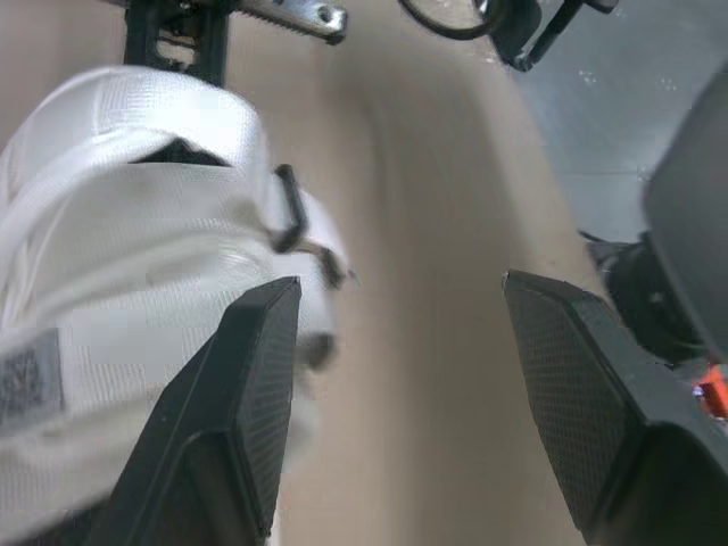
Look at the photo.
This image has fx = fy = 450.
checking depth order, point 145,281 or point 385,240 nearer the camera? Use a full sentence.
Measured from the camera, the closer of point 145,281 and point 385,240 is point 145,281.
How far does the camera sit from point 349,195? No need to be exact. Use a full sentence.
The range from the camera to point 349,195 is 23 centimetres.
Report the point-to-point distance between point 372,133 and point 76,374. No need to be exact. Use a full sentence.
A string stretched from point 372,133 to point 76,374 would measure 20 centimetres.
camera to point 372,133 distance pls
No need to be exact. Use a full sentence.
Point 372,133 is at a depth of 25 centimetres.
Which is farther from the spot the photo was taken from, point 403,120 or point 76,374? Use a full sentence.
Between point 76,374 and point 403,120, the one that lies farther from the camera is point 403,120.
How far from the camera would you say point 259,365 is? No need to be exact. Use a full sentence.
The estimated depth of point 259,365 from the camera is 7 centimetres.
